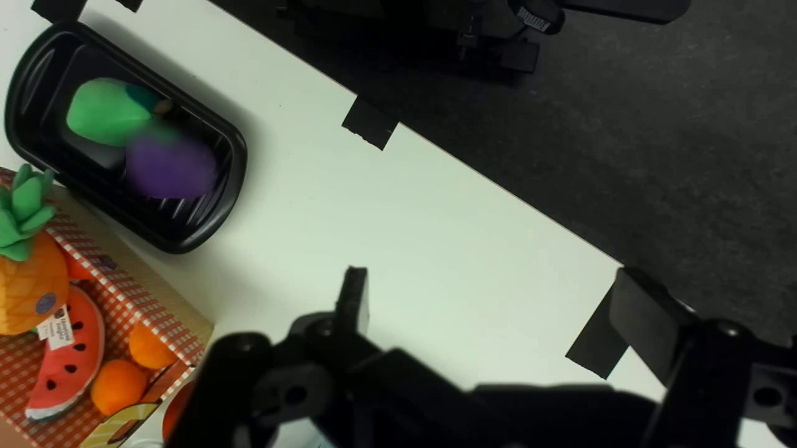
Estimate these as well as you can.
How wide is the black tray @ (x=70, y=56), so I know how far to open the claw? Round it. 15 cm
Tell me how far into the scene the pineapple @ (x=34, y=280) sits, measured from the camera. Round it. 40 cm
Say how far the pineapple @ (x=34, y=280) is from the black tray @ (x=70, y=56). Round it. 24 cm
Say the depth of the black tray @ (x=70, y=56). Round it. 47 cm
